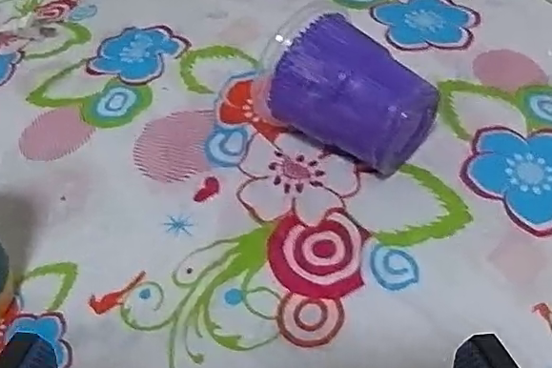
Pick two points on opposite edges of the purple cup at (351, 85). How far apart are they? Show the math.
Actual size ≈ 6.2 cm
Opposite edges: (310, 141), (382, 45)
Size in the image = √((382 − 310)² + (141 − 45)²) = 120 px
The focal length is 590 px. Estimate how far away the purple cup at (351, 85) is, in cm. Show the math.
Depth = focal length × actual size / size in the image = 590 × 6.2 / 120 = 30.5 cm
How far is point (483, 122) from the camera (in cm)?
32.7
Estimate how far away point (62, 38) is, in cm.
45.8
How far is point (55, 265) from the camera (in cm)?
28.3
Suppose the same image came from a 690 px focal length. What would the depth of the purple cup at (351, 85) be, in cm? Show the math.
Depth = focal length × actual size / size in the image = 690 × 6.2 / 120 = 35.6 cm
